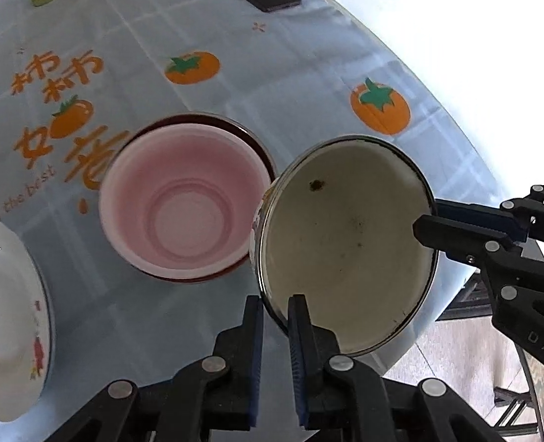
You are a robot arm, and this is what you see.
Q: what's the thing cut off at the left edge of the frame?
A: a white bowl with a floral pattern
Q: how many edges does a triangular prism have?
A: nine
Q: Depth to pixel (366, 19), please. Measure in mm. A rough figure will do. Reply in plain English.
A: It's roughly 1401 mm from the lens.
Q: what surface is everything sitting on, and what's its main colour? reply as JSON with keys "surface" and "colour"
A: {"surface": "table with a printed cloth", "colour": "grey"}
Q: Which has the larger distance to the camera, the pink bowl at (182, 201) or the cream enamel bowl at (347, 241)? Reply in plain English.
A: The pink bowl sits farther back.
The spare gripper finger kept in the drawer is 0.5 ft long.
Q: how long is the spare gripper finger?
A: The spare gripper finger is 0.5 ft long.
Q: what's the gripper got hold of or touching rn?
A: a cream bowl with a dark rim
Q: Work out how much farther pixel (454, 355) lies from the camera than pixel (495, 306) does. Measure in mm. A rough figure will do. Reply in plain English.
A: Around 949 mm deeper.
